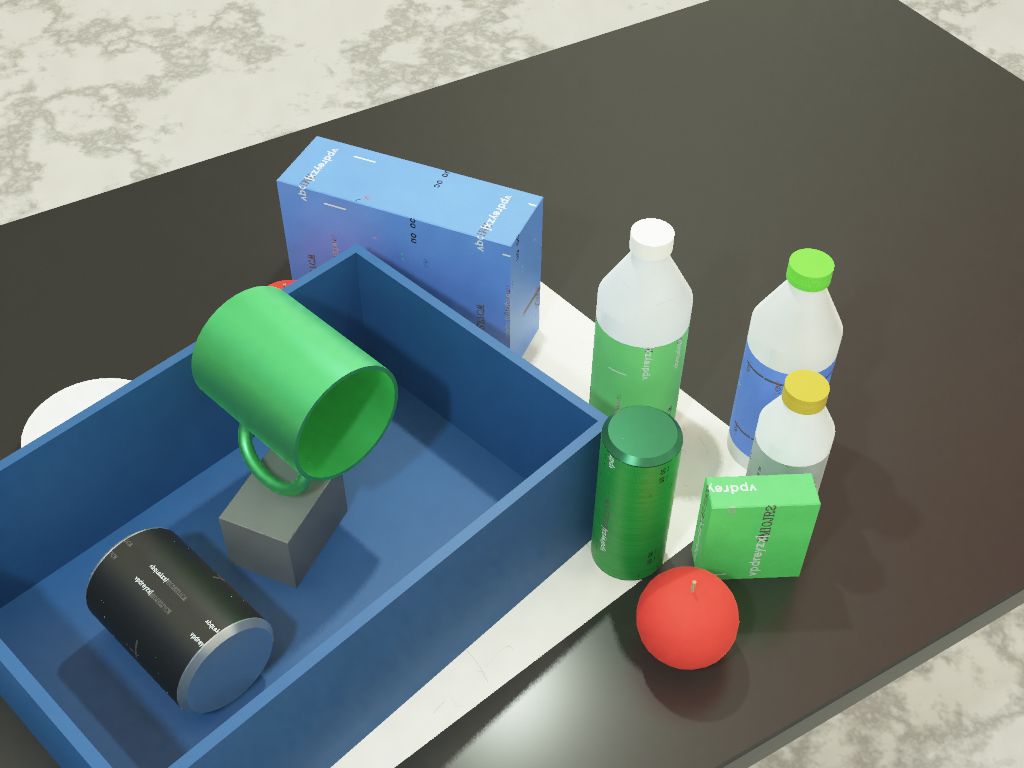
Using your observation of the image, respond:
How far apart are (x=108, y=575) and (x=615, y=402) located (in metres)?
0.379

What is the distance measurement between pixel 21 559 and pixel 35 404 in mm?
185

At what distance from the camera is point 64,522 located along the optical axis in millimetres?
867

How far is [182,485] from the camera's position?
94.1cm

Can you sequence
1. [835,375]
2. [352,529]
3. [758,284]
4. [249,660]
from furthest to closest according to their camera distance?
[758,284], [835,375], [352,529], [249,660]

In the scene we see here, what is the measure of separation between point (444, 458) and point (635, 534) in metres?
0.184

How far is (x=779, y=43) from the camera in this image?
138.1 centimetres

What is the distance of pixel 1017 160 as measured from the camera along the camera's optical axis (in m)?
1.236

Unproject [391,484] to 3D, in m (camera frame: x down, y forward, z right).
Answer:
(0.076, 0.943, -0.091)

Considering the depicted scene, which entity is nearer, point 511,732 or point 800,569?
point 511,732

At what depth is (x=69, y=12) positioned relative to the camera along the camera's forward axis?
3.006 meters

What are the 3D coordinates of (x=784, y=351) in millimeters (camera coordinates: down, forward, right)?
(-22, 861, 188)

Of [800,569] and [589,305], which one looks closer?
[800,569]

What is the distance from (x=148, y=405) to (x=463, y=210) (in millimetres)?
273

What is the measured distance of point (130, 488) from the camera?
2.950ft

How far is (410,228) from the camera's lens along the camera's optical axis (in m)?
0.950

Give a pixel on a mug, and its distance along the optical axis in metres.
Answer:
(284, 382), 0.791 metres

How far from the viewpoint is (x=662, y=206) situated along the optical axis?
118.2 cm

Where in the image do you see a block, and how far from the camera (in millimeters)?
[281,524], 849 millimeters
